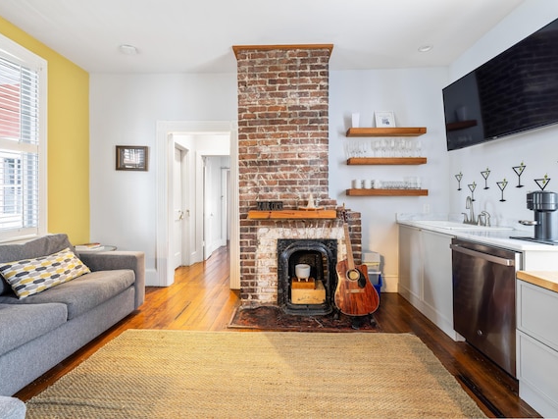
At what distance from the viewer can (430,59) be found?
3.49 metres

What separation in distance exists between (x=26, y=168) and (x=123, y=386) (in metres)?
2.35

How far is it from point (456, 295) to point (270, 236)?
1.70 m

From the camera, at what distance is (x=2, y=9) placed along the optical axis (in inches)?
99.5

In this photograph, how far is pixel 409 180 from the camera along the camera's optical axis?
3.66 metres

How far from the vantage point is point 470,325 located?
7.28ft

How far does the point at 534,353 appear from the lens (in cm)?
166

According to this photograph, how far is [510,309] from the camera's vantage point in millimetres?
1840

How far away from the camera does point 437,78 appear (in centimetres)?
369

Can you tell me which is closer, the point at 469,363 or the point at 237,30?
the point at 469,363

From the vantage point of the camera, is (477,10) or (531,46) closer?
(531,46)

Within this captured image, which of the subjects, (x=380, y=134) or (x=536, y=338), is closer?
(x=536, y=338)

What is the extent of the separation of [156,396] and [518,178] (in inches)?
124

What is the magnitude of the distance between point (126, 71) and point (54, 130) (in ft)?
3.71

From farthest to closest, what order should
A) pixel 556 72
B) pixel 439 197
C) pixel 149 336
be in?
1. pixel 439 197
2. pixel 149 336
3. pixel 556 72

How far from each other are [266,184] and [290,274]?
38.2 inches

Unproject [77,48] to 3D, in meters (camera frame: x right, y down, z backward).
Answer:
(-2.13, -1.71, -3.20)

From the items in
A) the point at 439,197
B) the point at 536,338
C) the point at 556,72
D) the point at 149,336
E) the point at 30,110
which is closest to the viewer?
the point at 536,338

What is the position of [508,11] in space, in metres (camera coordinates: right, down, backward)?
(1.95, -1.68, -2.59)

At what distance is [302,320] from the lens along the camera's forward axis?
281 cm

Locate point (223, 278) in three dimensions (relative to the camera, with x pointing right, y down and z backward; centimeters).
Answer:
(-79, 97, -430)

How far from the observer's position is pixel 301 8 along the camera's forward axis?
252 cm

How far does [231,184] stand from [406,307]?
244 cm
